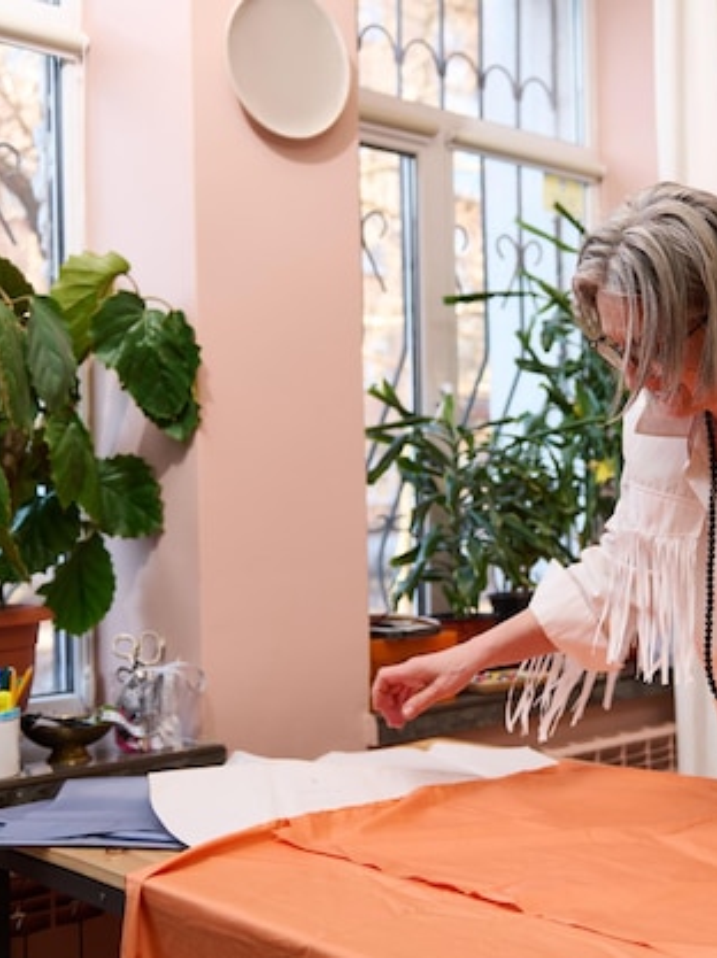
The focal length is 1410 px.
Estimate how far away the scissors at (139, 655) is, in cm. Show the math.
Edges: (111, 653), (167, 653)
Real span parallel to the image plane ≈ 8.6 cm
Span in pixels = 167 - 111 = 56 px
Depth = focal length · real span / span in pixels = 1410 · 8.6 / 56 = 216.5 cm
